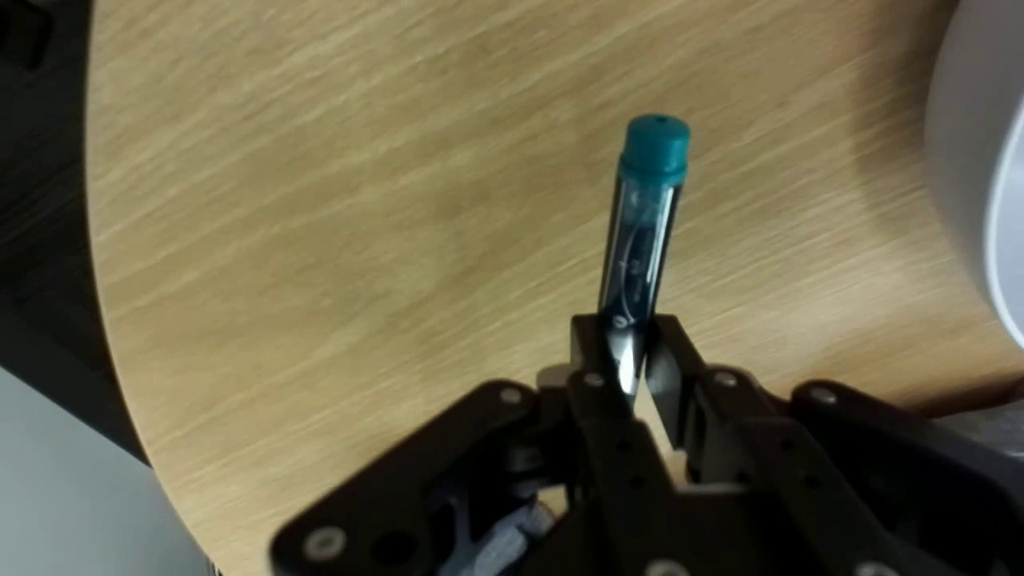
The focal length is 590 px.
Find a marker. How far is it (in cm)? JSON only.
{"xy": [652, 161], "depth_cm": 13.3}
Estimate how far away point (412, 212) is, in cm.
20.1
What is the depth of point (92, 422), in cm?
104.3
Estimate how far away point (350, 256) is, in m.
0.21
